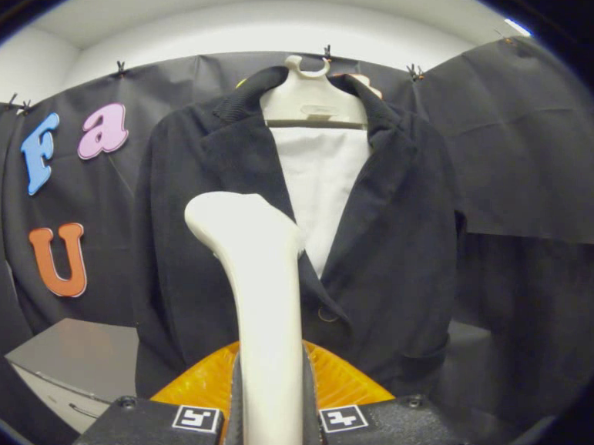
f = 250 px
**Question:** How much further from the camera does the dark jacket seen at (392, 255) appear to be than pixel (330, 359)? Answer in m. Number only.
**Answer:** 0.141

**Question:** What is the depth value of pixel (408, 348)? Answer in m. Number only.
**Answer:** 0.234

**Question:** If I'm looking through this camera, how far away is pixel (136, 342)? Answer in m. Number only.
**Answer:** 0.387

